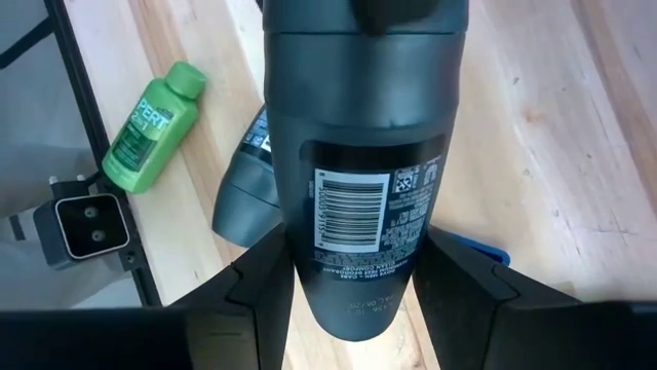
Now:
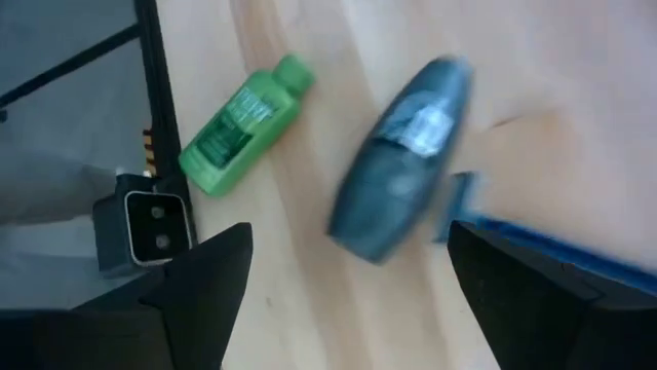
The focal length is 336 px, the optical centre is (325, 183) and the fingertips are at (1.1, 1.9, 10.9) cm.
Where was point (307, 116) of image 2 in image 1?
[206, 112]
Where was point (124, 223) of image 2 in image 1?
[58, 227]
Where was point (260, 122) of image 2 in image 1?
[160, 129]
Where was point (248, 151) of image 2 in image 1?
[157, 153]
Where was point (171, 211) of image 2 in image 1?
[106, 208]
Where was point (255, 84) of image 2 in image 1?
[150, 95]
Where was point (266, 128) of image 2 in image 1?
[167, 133]
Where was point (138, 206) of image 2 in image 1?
[70, 210]
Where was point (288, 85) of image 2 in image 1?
[178, 93]
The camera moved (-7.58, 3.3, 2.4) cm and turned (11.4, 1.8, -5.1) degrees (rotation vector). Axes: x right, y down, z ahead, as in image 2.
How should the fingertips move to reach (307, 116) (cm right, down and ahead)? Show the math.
Match in image 1: (206, 112)
Lens distortion: small
Corrected for the turn = (206, 112) rotated by (-11.4, -1.8, 5.1) degrees = (201, 169)
Disparity in x = 201 - 307 = -106 px
Pixels from centre = 201 - 325 = -124 px
Depth = (focal length · move right - pixels from centre · move ahead) / disparity = (336 · (-7.58) - (-124) · 2.4) / (-106) = (-2546.88 - (-297.6)) / (-106) = -2249.28 / (-106) = 21.2 cm
Right of the camera = (x - centre x) · depth / focal length = (307 - 325) · 21.2 / 336 = -1.1 cm
Down from the camera = (y - centre y) · depth / focal length = (116 - 183) · 21.2 / 336 = -4.2 cm
Offset = (right, down, depth) - fingertips = (-1.1, -4.2, 21.2) - (1.1, 1.9, 10.9) = (-2.2, -6.1, 10.3) cm
Between the fingers? no
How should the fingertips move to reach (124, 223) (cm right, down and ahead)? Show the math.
Match in image 1: (58, 227)
Lens distortion: small
Corrected for the turn = (58, 227) rotated by (-11.4, -1.8, 5.1) degrees = (23, 273)
Disparity in x = 23 - 124 = -101 px
Pixels from centre = 23 - 325 = -302 px
Depth = (focal length · move right - pixels from centre · move ahead) / disparity = (336 · (-7.58) - (-302) · 2.4) / (-101) = (-2546.88 - (-724.8)) / (-101) = -1822.08 / (-101) = 18.0 cm
Right of the camera = (x - centre x) · depth / focal length = (124 - 325) · 18.0 / 336 = -10.8 cm
Down from the camera = (y - centre y) · depth / focal length = (223 - 183) · 18.0 / 336 = 2.1 cm
Offset = (right, down, depth) - fingertips = (-10.8, 2.1, 18.0) - (1.1, 1.9, 10.9) = (-11.9, 0.2, 7.1) cm
Between the fingers? no
